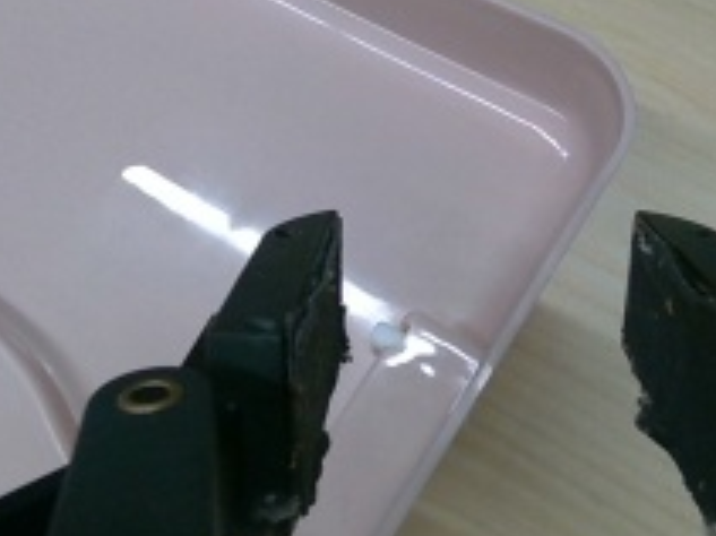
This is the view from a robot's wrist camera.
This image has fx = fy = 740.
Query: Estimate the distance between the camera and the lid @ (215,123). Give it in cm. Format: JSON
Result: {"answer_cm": 19.6}
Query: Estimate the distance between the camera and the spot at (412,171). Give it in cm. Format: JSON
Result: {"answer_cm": 18.3}
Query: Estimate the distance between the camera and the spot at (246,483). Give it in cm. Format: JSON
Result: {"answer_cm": 7.9}
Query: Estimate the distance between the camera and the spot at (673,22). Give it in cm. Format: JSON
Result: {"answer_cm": 26.7}
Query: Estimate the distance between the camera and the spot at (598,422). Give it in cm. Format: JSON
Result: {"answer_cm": 23.2}
